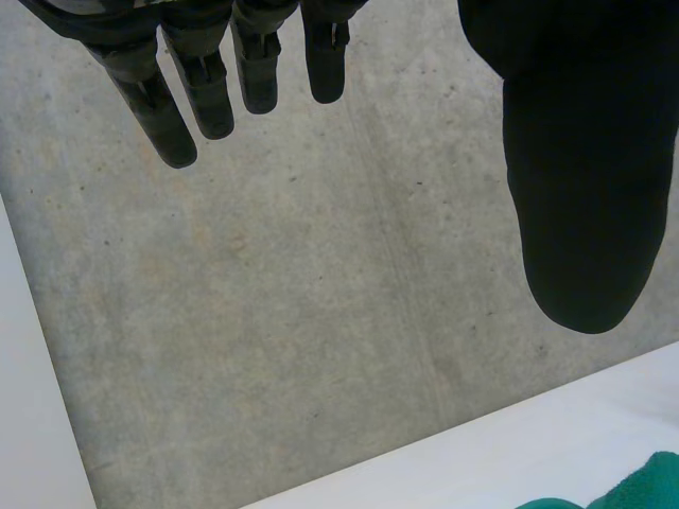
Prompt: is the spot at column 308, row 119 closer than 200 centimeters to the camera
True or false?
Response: True

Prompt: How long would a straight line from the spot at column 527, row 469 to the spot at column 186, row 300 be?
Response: 55.3 centimeters

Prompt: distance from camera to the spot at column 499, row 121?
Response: 75.7 centimeters

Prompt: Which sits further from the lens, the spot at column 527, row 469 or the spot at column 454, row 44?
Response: The spot at column 454, row 44

